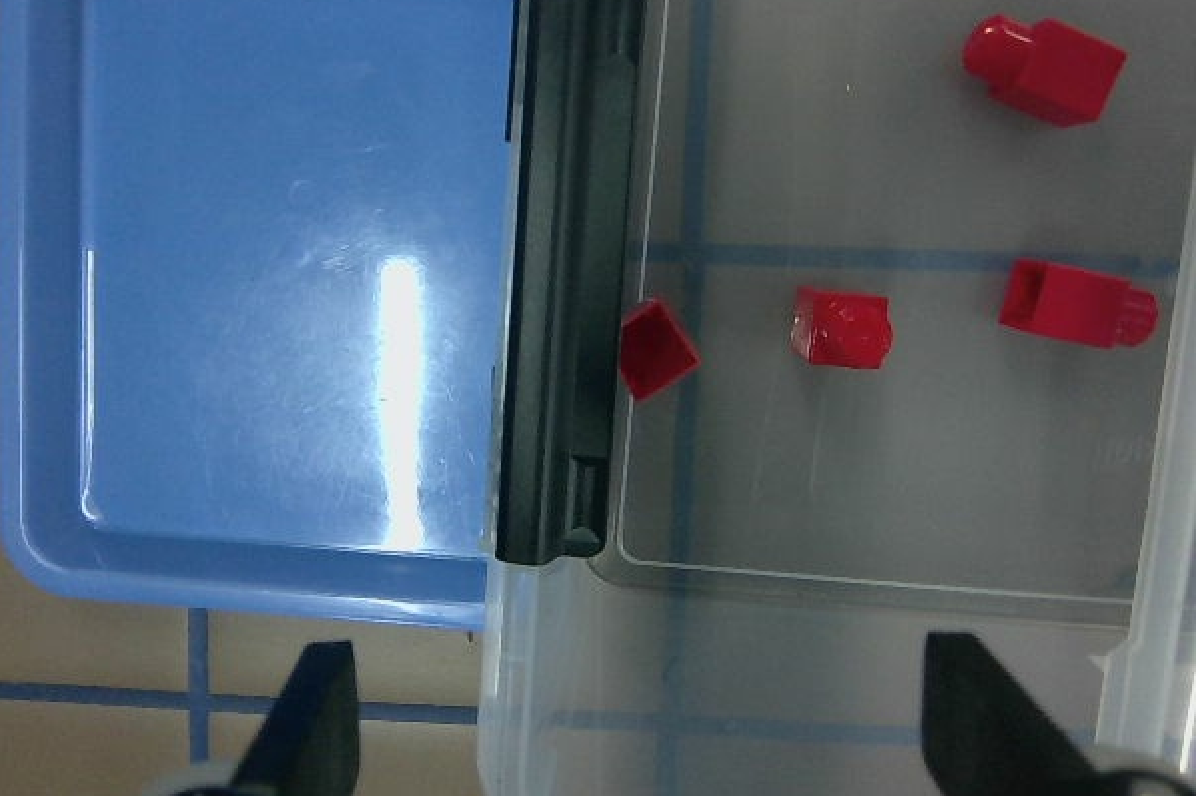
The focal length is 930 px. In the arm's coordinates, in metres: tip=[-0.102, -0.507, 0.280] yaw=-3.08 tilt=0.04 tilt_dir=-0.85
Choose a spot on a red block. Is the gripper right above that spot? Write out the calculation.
Red block: pixel (1047, 70)
Where the gripper would land: (616, 484)
Gap right in the image ≈ 0.183 m
Gap up in the image ≈ 0.140 m
Image right, in the arm's axes = (cos(yaw), sin(yaw)) = (cos(-3.08), sin(-3.08)) = (-0.998, -0.062)
Image up, in the arm's axes = (-sin(yaw), cos(yaw)) = (0.062, -0.998)
Move = gap right × image right + gap up × image up = 0.183 × (-0.998, -0.062) + 0.140 × (0.062, -0.998) = (-0.174, -0.151) m
Target = tip + move = (-0.102, -0.507) + (-0.174, -0.151) = (-0.276, -0.658) m
Distance to move = √((-0.174)² + (-0.151)²) = 0.230 m
Lined up (within 0.02 m)? 0.230 ≥ 0.02, so no
